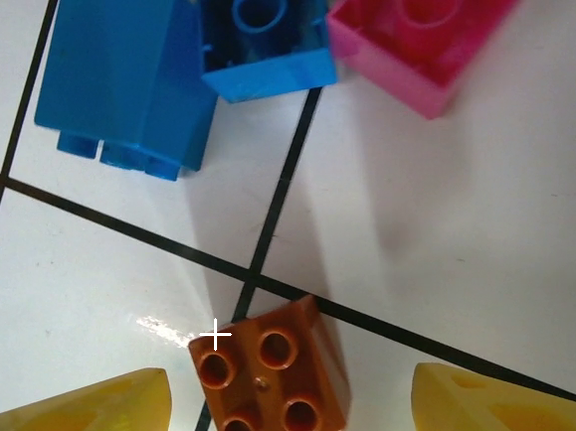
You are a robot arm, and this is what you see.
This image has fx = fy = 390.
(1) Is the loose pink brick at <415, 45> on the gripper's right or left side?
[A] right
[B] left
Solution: A
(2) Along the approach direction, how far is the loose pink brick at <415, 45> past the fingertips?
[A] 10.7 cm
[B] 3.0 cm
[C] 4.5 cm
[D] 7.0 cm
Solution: B
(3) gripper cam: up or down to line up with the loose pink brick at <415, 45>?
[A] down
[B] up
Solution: B
